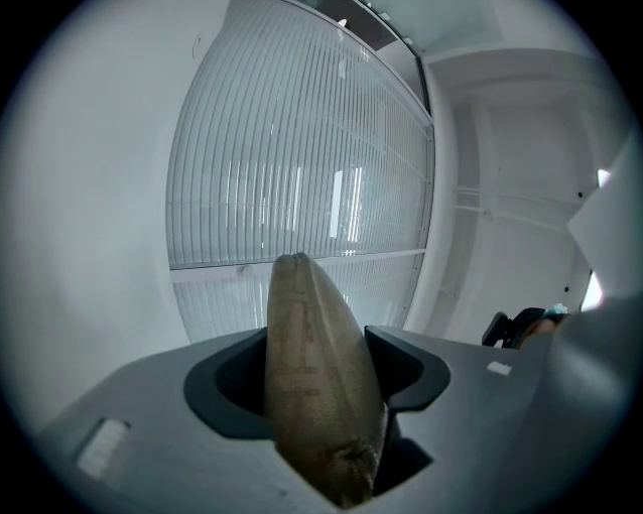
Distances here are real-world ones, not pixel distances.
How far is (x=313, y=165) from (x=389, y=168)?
1.521 feet

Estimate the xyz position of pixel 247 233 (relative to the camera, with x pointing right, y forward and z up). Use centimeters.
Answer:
(-19.5, 37.6, 6.2)

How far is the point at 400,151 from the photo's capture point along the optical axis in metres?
0.70

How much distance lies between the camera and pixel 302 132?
0.38 metres

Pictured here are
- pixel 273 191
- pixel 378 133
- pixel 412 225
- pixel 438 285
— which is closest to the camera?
pixel 273 191

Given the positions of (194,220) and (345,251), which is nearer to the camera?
(194,220)

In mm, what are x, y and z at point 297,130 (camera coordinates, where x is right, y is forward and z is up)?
(-70, 371, 375)

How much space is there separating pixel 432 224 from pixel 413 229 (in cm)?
25.9

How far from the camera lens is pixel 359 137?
0.51 metres

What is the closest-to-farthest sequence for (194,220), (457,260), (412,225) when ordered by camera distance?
(194,220) → (412,225) → (457,260)

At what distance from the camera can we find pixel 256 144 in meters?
0.32

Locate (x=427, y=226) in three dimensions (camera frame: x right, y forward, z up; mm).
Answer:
(861, 1078, 246)

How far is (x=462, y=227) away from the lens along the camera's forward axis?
158.5cm

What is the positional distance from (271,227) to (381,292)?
2.586ft

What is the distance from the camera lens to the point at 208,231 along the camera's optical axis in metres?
0.32

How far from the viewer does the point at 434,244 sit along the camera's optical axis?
4.018 feet

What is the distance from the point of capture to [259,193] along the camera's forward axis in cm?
36.7

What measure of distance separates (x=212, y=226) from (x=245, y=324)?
308 mm

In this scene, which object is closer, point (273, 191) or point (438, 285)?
point (273, 191)

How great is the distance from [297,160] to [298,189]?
8.9 centimetres

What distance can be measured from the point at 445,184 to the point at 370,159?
1.25 metres

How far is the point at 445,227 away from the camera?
143.7 centimetres

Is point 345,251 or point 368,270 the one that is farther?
point 368,270
